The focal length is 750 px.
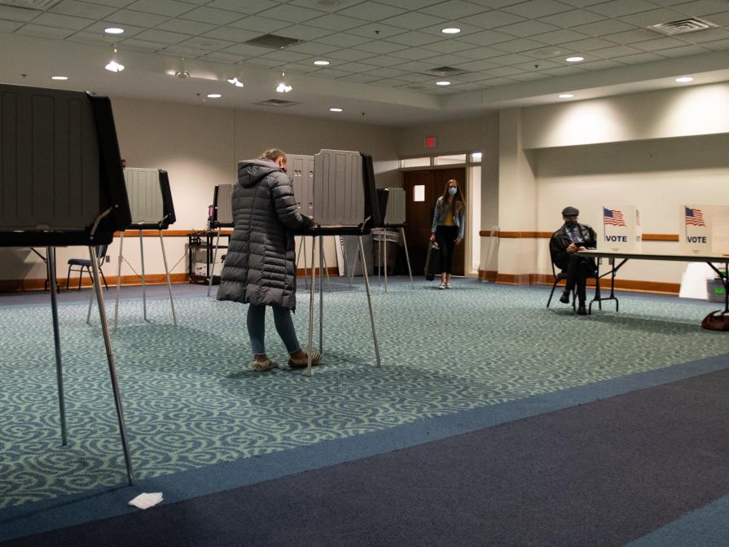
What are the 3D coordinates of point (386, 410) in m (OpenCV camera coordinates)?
(0.12, 0.78, 4.29)

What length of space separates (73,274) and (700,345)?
9207 mm

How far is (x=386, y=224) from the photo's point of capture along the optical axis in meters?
11.4

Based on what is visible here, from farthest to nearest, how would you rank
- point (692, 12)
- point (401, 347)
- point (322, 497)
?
point (692, 12) → point (401, 347) → point (322, 497)

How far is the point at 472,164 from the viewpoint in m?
14.8

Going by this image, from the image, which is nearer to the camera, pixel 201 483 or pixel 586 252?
pixel 201 483

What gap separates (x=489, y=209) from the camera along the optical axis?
1429cm

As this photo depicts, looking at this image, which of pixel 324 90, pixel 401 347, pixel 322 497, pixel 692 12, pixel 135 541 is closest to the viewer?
pixel 135 541

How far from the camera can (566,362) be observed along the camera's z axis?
5881 mm

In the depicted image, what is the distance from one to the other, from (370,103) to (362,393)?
8.90 meters

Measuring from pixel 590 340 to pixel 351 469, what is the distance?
435 cm

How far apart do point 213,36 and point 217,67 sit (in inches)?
62.2

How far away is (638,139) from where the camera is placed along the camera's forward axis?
12.0 metres

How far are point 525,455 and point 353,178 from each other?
2.65 metres

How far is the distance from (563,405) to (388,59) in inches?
279

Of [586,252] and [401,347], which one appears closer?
[401,347]

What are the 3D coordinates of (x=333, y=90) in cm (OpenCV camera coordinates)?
(-49, -289, 1188)

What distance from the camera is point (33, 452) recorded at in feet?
11.1

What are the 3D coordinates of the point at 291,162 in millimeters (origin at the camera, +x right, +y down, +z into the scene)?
(-661, -995, 6717)

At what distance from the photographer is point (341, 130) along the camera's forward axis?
49.6 feet

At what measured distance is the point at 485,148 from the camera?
46.8 feet

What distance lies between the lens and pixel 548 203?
44.4 feet

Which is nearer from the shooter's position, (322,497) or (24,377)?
(322,497)
